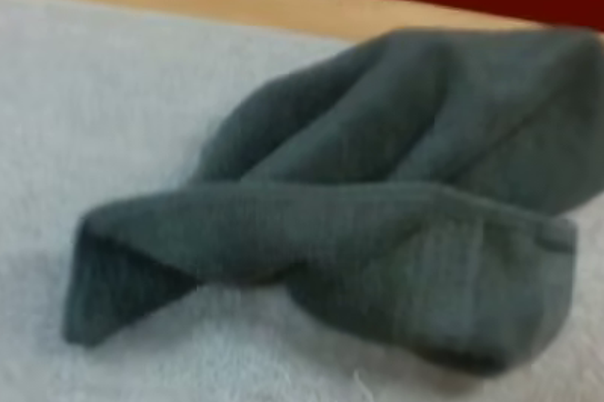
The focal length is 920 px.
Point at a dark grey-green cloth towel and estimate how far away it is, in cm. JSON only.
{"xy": [392, 182], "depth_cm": 35.1}
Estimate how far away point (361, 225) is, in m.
0.34
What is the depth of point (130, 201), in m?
0.34
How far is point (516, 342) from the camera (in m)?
0.35
